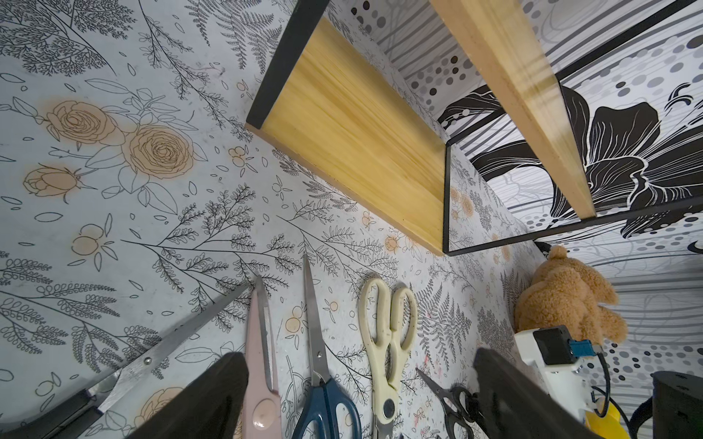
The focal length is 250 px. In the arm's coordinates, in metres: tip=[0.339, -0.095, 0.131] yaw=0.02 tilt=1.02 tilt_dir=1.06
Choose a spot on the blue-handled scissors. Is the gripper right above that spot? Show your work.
Blue-handled scissors: at (328, 395)
Going straight down, the gripper lands at: (254, 342)
Gap right in the image ≈ 0.062 m
Gap up in the image ≈ -0.039 m
Image right, in the arm's axes = (cos(yaw), sin(yaw)) = (cos(0.02), sin(0.02)) = (1.000, 0.020)
Image up, in the arm's axes = (-sin(yaw), cos(yaw)) = (-0.020, 1.000)
Move = gap right · image right + gap up · image up = 0.062 · (1.000, 0.020) + (-0.039) · (-0.020, 1.000) = (0.063, -0.038) m
Goal = tip + move = (0.339, -0.095) + (0.063, -0.038) = (0.402, -0.133) m
Length of the move = √(0.063² + (-0.038)²) = 0.074 m
Lined up (within 0.02 m)? 0.074 ≥ 0.02, so no
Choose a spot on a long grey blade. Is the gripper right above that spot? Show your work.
Long grey blade: at (135, 371)
Going straight down, the gripper lands at: (254, 342)
Gap right in the image ≈ -0.063 m
Gap up in the image ≈ -0.011 m
Image right, in the arm's axes = (cos(yaw), sin(yaw)) = (cos(0.02), sin(0.02)) = (1.000, 0.020)
Image up, in the arm's axes = (-sin(yaw), cos(yaw)) = (-0.020, 1.000)
Move = gap right · image right + gap up · image up = -0.063 · (1.000, 0.020) + (-0.011) · (-0.020, 1.000) = (-0.063, -0.012) m
Goal = tip + move = (0.339, -0.095) + (-0.063, -0.012) = (0.276, -0.107) m
Length of the move = √((-0.063)² + (-0.012)²) = 0.064 m
Lined up (within 0.02 m)? 0.064 ≥ 0.02, so no
